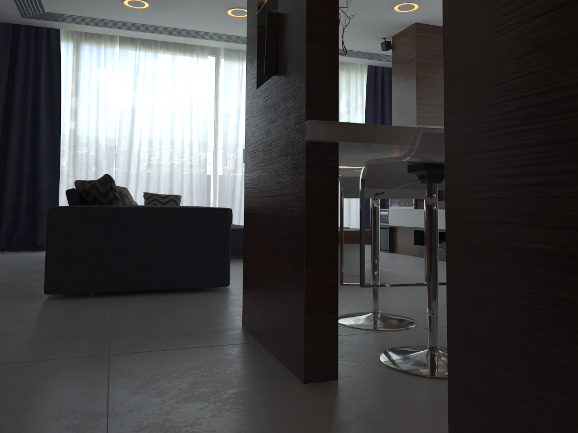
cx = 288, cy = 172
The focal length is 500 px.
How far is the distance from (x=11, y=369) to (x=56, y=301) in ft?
3.76

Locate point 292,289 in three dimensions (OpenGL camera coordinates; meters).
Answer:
(0.01, -0.36, -1.54)

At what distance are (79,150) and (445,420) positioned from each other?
5535mm

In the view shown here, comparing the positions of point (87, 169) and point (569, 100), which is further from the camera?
point (87, 169)

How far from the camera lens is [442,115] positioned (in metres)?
5.51

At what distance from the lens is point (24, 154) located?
5584mm

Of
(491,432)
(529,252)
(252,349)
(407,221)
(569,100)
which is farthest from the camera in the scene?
(407,221)

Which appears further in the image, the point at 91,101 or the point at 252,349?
the point at 91,101

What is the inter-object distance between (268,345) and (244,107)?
4998mm

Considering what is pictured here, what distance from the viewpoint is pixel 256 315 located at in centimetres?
190

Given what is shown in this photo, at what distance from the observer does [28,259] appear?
15.5 ft

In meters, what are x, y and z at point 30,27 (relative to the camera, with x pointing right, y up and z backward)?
(-2.95, 1.66, -5.70)

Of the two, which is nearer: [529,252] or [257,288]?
[529,252]

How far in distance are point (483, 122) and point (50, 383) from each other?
1352 mm

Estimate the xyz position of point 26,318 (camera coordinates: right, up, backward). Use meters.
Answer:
(-1.17, -0.65, -2.22)

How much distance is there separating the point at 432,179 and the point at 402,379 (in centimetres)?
64

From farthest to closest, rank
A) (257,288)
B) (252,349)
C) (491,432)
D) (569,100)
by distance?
1. (257,288)
2. (252,349)
3. (491,432)
4. (569,100)

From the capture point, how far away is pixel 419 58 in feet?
17.9

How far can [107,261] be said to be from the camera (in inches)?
109

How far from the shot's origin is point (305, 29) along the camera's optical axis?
1.50 m

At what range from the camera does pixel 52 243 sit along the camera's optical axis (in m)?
2.67

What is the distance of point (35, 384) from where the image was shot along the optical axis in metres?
1.40

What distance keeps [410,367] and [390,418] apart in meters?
0.38
